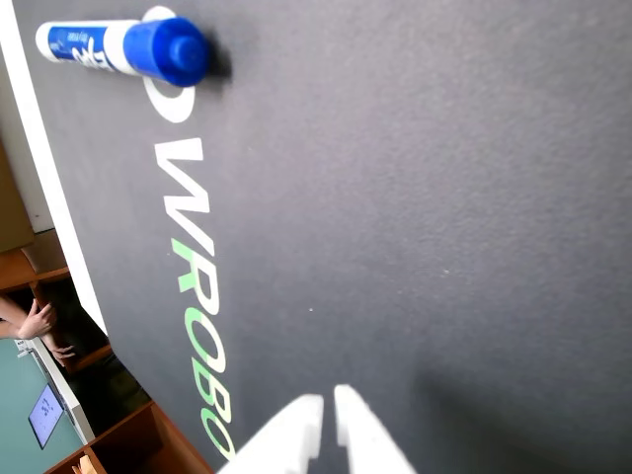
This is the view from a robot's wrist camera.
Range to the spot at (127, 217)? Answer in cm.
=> Somewhere near 20.0 cm.
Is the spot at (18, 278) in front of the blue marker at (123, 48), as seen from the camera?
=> No
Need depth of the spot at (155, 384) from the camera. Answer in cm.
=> About 28.9 cm from the camera.
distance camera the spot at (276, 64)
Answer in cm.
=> Approximately 9.2 cm.
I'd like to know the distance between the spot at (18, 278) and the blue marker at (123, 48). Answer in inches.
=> About 52.1 in apart.
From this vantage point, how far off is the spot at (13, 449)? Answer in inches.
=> The camera is 58.9 in from the spot at (13, 449).
